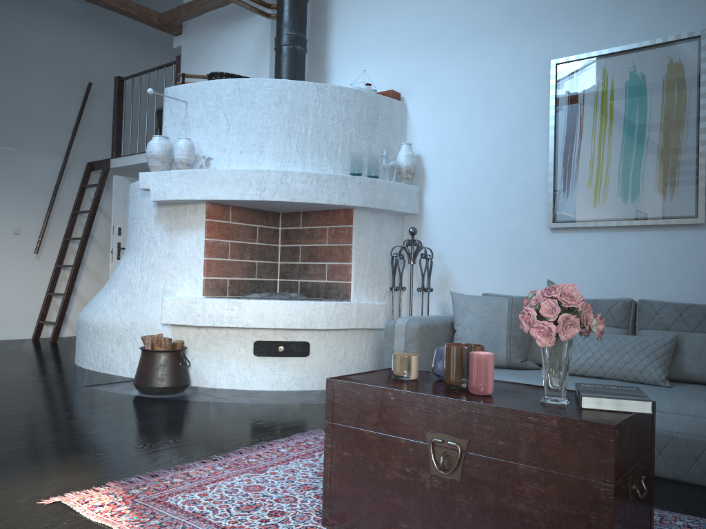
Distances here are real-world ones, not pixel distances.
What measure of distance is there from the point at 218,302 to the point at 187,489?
2.17m

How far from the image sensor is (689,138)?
3.75 meters

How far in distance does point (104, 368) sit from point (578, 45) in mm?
4365

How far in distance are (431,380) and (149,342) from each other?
2.68m

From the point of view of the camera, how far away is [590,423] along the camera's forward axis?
1.51 metres

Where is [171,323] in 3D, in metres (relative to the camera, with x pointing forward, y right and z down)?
(4.49, -1.33, 0.43)

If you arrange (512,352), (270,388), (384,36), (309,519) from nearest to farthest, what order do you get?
1. (309,519)
2. (512,352)
3. (270,388)
4. (384,36)

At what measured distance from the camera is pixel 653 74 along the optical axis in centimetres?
389

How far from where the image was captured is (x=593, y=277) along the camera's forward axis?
4.10 metres

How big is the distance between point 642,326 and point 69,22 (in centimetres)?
755

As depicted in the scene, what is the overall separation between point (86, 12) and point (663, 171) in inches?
285

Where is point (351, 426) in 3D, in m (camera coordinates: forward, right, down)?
(1.96, 0.00, 0.52)

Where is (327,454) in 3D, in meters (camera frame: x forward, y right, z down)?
(2.02, -0.08, 0.63)

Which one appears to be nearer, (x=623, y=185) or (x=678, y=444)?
(x=678, y=444)

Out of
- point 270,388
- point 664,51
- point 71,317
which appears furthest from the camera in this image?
point 71,317

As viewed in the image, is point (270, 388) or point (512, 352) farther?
point (270, 388)

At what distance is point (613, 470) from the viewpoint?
4.82 feet

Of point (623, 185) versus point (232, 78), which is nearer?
point (623, 185)

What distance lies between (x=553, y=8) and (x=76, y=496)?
13.7 ft

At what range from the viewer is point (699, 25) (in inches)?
148

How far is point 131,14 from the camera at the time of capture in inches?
248

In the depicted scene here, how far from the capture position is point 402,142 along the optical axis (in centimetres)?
506

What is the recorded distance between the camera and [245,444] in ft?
9.79
